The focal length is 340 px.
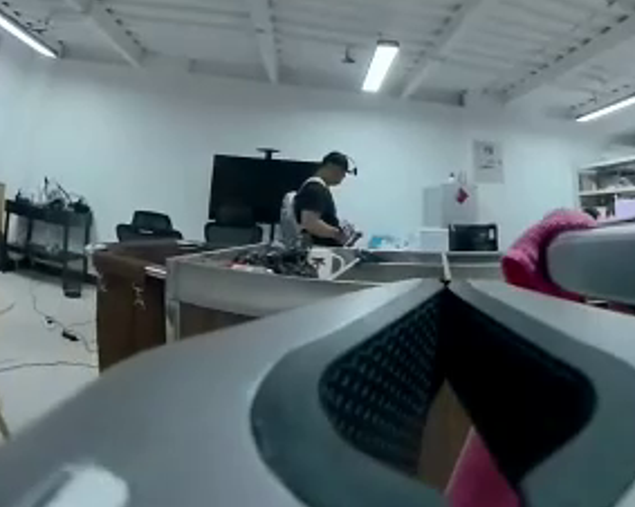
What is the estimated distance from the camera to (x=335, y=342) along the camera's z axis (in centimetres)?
8.5

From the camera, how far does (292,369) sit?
0.259ft

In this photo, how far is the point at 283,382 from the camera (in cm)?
7.6

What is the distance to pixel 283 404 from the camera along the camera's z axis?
2.77 inches

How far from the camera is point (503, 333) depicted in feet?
0.270

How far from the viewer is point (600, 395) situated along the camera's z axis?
51 millimetres

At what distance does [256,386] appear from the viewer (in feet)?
0.245

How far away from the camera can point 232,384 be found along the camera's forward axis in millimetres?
76

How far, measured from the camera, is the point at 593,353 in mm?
59
